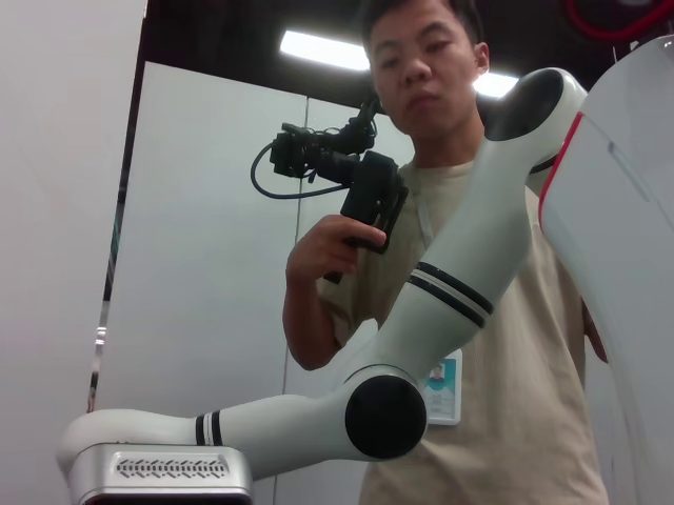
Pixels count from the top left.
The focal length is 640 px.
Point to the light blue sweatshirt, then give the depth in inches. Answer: The camera can't see the light blue sweatshirt from here.
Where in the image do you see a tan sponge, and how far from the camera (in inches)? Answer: This image doesn't seem to have a tan sponge in it.
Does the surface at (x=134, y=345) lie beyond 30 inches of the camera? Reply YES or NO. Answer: YES
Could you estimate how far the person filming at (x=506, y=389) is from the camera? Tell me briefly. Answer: 28.9 inches, roughly.
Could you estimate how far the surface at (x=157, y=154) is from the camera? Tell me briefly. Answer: 50.7 inches, roughly.
